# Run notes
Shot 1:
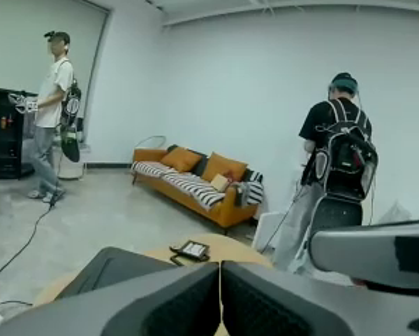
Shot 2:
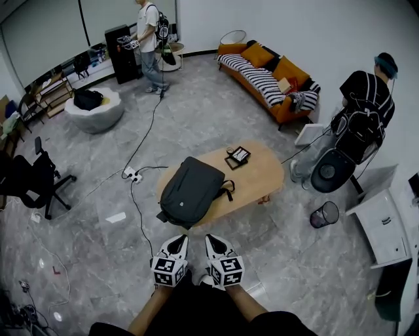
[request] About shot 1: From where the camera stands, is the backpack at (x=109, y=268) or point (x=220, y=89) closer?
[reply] The backpack at (x=109, y=268) sits closer.
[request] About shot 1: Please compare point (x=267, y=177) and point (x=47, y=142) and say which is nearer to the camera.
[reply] Point (x=47, y=142) is nearer.
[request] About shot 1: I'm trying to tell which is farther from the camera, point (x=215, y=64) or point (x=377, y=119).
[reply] It's point (x=215, y=64).
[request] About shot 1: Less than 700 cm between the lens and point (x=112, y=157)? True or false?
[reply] true
